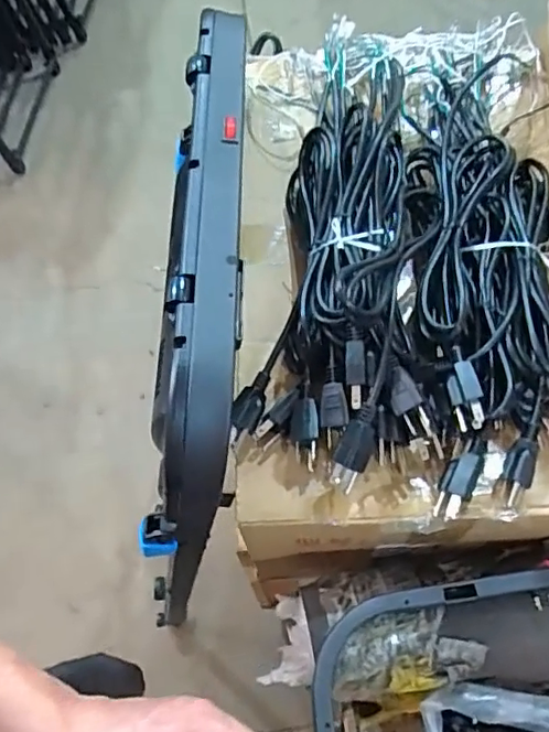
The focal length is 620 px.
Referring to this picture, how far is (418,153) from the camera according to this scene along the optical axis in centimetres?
62.3

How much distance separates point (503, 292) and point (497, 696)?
0.35m

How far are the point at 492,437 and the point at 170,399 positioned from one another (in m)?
0.27

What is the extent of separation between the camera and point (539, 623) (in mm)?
501

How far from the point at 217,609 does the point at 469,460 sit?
0.99 meters

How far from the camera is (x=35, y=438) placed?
5.296ft

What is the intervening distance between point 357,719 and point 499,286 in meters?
0.48

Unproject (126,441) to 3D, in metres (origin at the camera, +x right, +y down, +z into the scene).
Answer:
(-0.372, 0.191, 1.567)

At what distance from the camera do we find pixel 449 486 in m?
0.46

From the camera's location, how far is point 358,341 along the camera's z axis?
1.542 ft

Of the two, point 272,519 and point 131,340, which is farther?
point 131,340

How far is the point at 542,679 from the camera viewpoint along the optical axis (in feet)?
1.72

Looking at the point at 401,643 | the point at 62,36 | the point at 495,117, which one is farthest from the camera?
the point at 62,36

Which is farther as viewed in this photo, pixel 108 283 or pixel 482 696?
pixel 108 283

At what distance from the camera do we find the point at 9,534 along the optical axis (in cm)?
145.1

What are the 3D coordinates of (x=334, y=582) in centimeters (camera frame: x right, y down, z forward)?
(5.3, 19.2, 53.9)

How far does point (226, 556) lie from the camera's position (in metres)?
1.30

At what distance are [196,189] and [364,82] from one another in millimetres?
303

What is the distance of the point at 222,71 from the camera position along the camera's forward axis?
540 mm

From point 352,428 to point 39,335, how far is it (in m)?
1.44

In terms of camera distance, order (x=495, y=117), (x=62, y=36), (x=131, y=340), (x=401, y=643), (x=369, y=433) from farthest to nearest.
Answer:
(x=62, y=36) → (x=131, y=340) → (x=495, y=117) → (x=401, y=643) → (x=369, y=433)

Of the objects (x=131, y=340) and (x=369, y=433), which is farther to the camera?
(x=131, y=340)

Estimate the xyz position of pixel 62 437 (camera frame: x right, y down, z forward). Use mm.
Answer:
(-545, 184, 1608)
